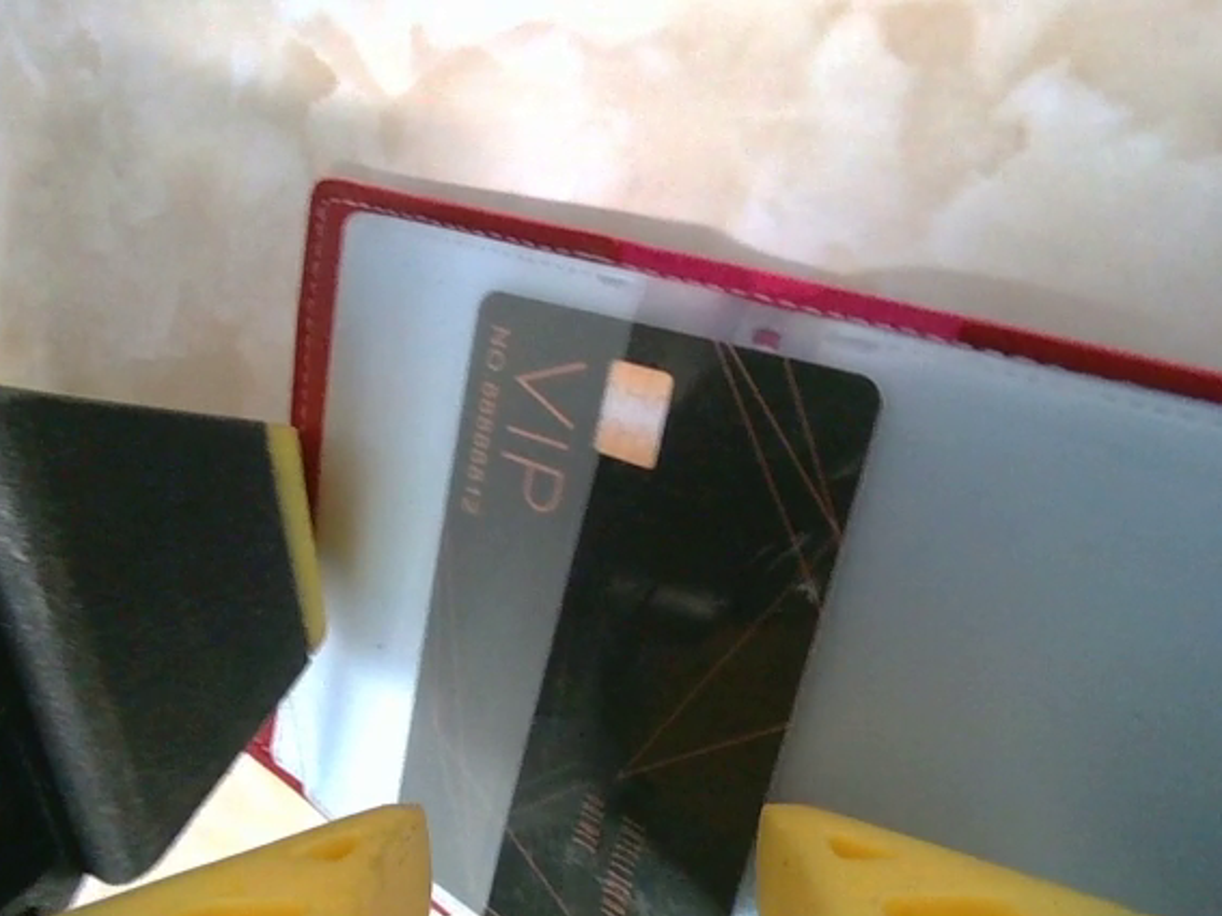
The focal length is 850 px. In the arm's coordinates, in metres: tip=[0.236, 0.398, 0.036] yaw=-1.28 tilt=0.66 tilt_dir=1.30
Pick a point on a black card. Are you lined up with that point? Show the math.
Black card: at (632, 690)
Where the gripper would land if lowered straight down: (660, 796)
Gap right in the picture ≈ -0.005 m
Gap up in the picture ≈ 0.013 m
Picture right, in the arm's axes = (cos(yaw), sin(yaw)) = (cos(-1.28), sin(-1.28)) = (0.287, -0.958)
Picture up, in the arm's axes = (-sin(yaw), cos(yaw)) = (0.958, 0.287)
Move = gap right * picture right + gap up * picture up = -0.005 * (0.287, -0.958) + 0.013 * (0.958, 0.287) = (0.011, 0.009) m
New position = tip + move = (0.236, 0.398) + (0.011, 0.009) = (0.247, 0.407) m
Length of the move = sqrt(0.011^2 + 0.009^2) = 0.014 m
Lined up (within 0.02 m)? 0.014 < 0.02, so yes
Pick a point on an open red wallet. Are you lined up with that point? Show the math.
Open red wallet: at (546, 229)
Where the gripper would land if lowered straight down: (660, 796)
Gap right in the picture ≈ -0.023 m
Gap up in the picture ≈ 0.073 m
Picture right, in the arm's axes = (cos(yaw), sin(yaw)) = (cos(-1.28), sin(-1.28)) = (0.287, -0.958)
Picture up, in the arm's axes = (-sin(yaw), cos(yaw)) = (0.958, 0.287)
Move = gap right * picture right + gap up * picture up = -0.023 * (0.287, -0.958) + 0.073 * (0.958, 0.287) = (0.063, 0.043) m
New position = tip + move = (0.236, 0.398) + (0.063, 0.043) = (0.299, 0.441) m
Length of the move = sqrt(0.063^2 + 0.043^2) = 0.076 m
Lined up (within 0.02 m)? 0.076 >= 0.02, so no
